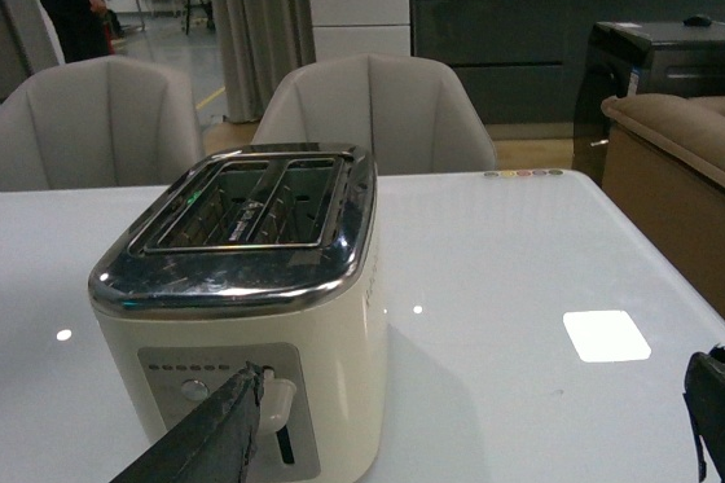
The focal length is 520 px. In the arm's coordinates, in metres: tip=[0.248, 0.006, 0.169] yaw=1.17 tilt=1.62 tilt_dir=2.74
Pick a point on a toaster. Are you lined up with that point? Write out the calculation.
Toaster: at (255, 314)
Spot straight below the gripper: below the image
Offset right in the image ≈ -0.088 m
Offset up in the image ≈ 0.133 m
Image right, in the arm's axes = (cos(yaw), sin(yaw)) = (cos(1.17), sin(1.17)) = (0.390, 0.921)
Image up, in the arm's axes = (-sin(yaw), cos(yaw)) = (-0.921, 0.390)
Move = offset right × image right + offset up × image up = -0.088 × (0.390, 0.921) + 0.133 × (-0.921, 0.390) = (-0.157, -0.029) m
Target = tip + move = (0.248, 0.006) + (-0.157, -0.029) = (0.091, -0.023) m
Length of the move = √((-0.157)² + (-0.029)²) = 0.160 m
Lined up (within 0.02 m)? 0.160 ≥ 0.02, so no
